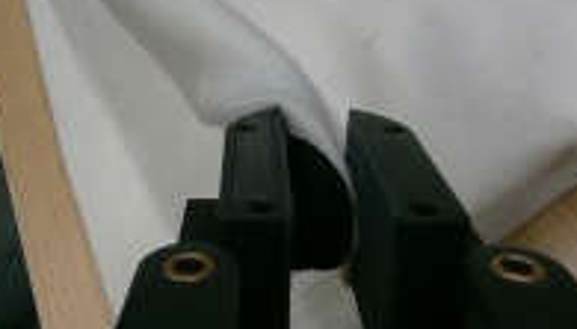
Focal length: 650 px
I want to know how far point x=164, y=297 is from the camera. 64 mm
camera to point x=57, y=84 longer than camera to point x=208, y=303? yep
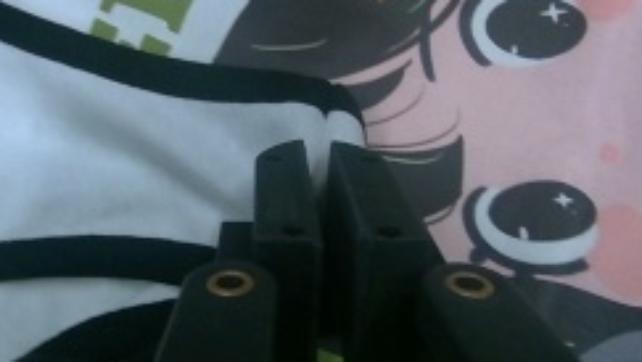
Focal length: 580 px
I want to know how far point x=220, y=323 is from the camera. 62 mm
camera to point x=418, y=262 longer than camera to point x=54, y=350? nope
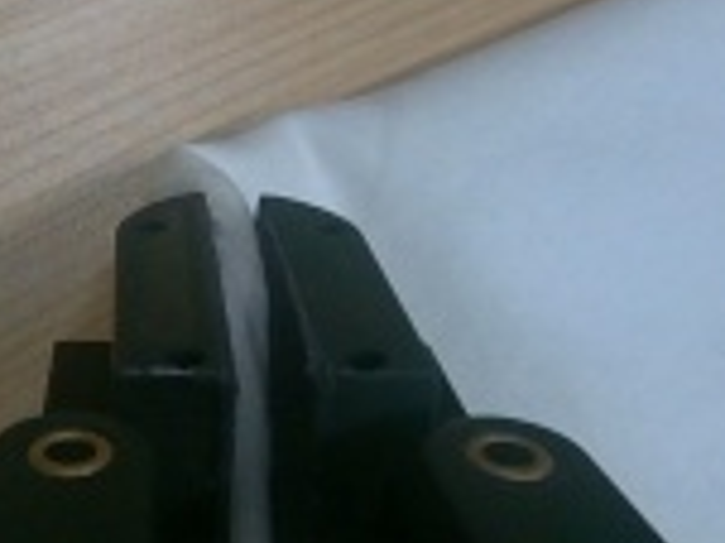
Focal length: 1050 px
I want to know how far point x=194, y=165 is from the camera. 135 mm
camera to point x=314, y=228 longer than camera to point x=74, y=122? nope
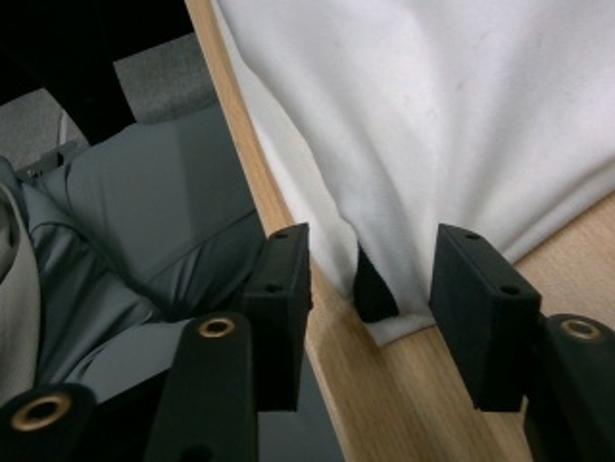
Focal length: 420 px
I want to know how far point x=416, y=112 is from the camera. 145 mm
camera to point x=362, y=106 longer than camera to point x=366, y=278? yep
